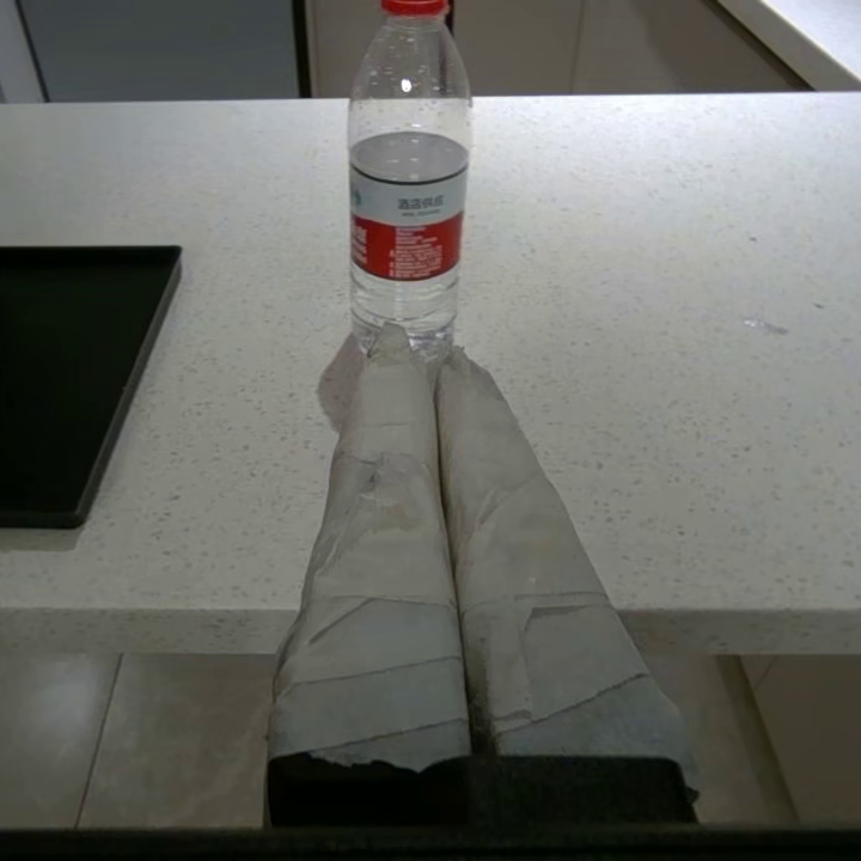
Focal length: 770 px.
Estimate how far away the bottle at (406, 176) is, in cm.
39.5
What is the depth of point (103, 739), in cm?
113.0
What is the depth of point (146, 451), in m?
0.42
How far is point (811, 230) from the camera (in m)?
0.57
